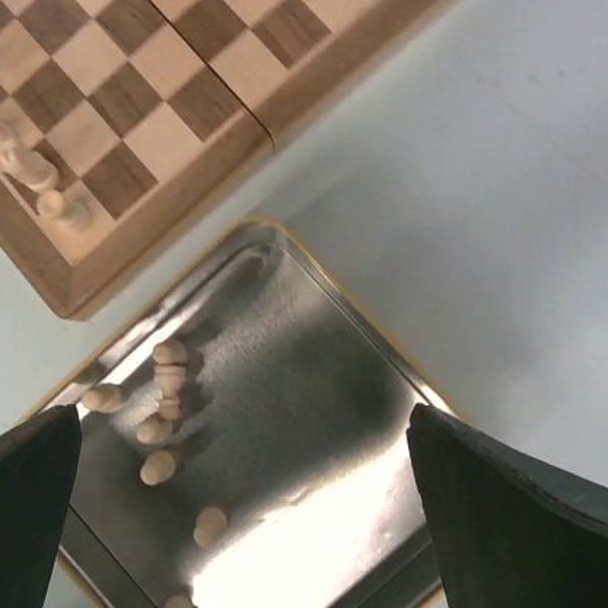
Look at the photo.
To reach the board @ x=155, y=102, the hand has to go left.
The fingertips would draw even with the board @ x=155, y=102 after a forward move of 20.3 cm.
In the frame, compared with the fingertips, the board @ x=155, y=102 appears higher.
